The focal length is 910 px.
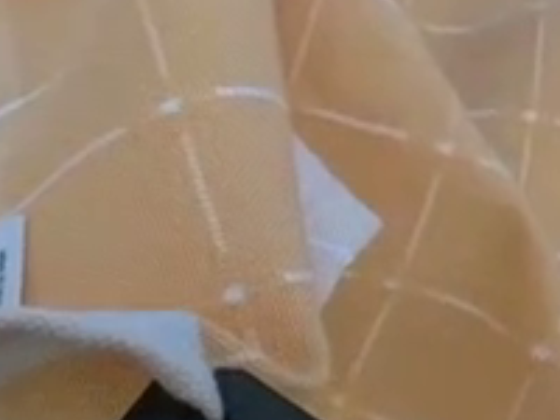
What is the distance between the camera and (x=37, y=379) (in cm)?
10.1

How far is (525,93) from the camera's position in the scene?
0.235 metres

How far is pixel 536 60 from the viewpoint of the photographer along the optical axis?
0.784 feet

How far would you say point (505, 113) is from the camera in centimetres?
23.2

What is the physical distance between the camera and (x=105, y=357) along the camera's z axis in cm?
9.8
